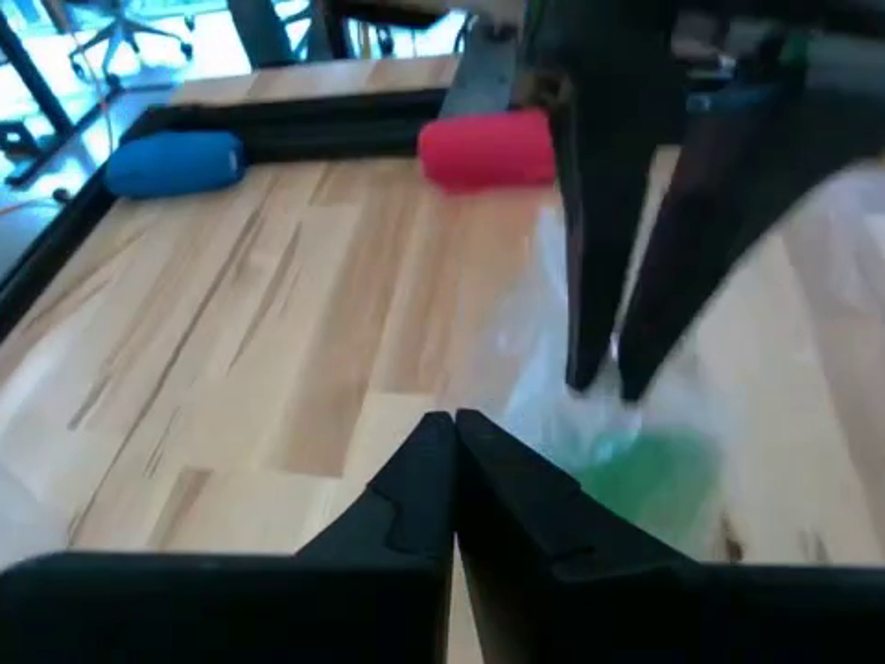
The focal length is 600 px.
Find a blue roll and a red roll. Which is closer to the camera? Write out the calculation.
Blue roll: pixel (177, 163), depth ≈ 48.6 cm
Red roll: pixel (480, 150), depth ≈ 40.7 cm
Depths: 40.7 < 48.6
Closer: red roll
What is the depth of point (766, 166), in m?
0.12
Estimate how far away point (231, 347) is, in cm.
37.0
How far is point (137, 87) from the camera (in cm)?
294.3
